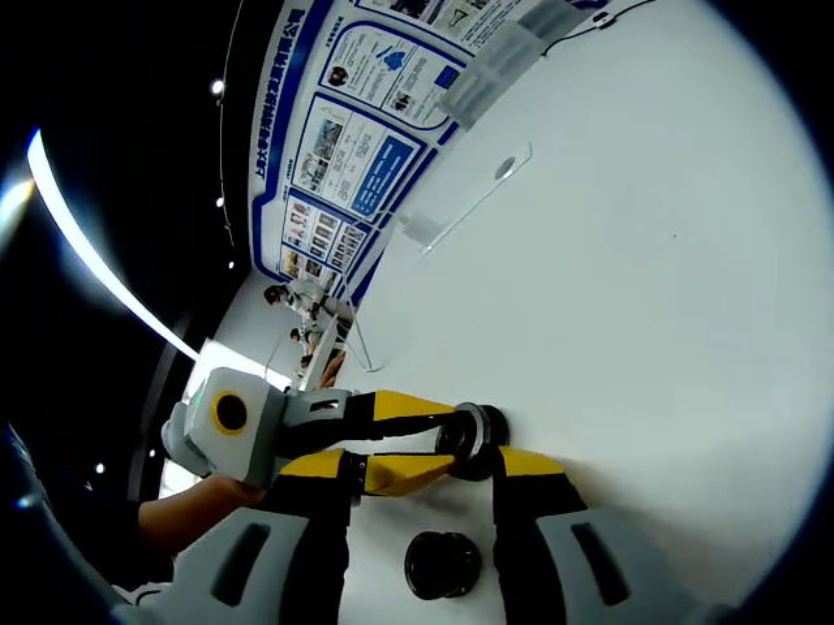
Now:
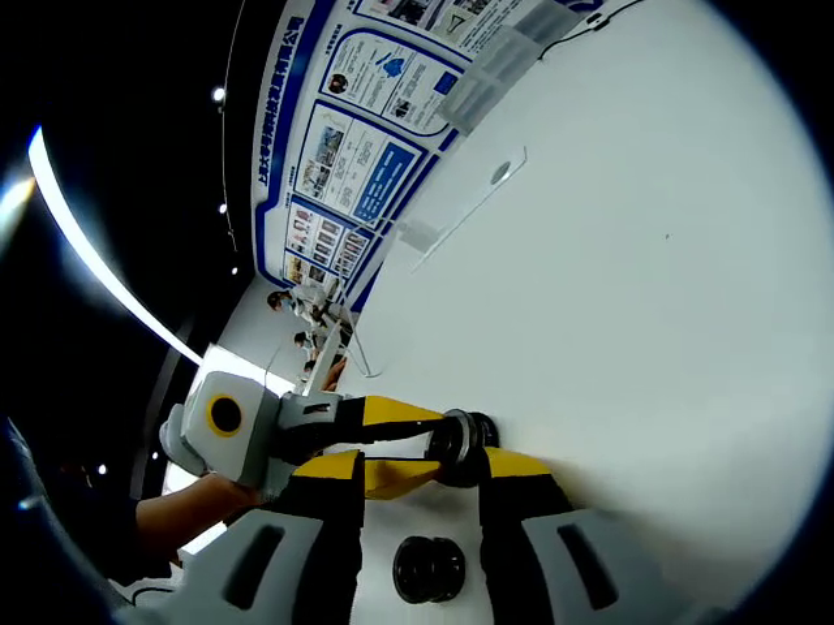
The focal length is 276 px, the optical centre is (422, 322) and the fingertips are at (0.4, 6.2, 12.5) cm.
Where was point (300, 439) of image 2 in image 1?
[305, 437]
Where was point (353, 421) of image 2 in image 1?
[363, 416]
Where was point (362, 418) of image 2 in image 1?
[373, 414]
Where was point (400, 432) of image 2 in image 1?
[411, 427]
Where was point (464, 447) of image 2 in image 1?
[478, 440]
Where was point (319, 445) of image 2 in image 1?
[325, 443]
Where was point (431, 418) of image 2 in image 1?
[443, 412]
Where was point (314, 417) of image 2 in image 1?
[321, 414]
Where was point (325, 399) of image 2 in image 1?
[332, 395]
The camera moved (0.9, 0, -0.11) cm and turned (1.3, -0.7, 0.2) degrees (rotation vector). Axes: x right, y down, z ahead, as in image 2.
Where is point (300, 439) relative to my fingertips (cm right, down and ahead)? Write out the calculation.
Same point in image 1: (305, 437)
Lens distortion: too large to triangulate
Estimated depth ≈ 16.6 cm
Right of the camera ≈ -8.5 cm
Down from the camera ≈ 8.1 cm
Offset = (right, down, depth) - fingertips = (-8.5, 8.1, 16.6) - (0.4, 6.2, 12.5) = (-8.9, 1.9, 4.1) cm
Between the fingers? no
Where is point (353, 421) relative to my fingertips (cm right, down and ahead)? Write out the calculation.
Same point in image 1: (363, 416)
Lens distortion: too large to triangulate
Estimated depth ≈ 15.3 cm
Right of the camera ≈ -4.1 cm
Down from the camera ≈ 5.8 cm
Offset = (right, down, depth) - fingertips = (-4.1, 5.8, 15.3) - (0.4, 6.2, 12.5) = (-4.5, -0.4, 2.8) cm
Between the fingers? no
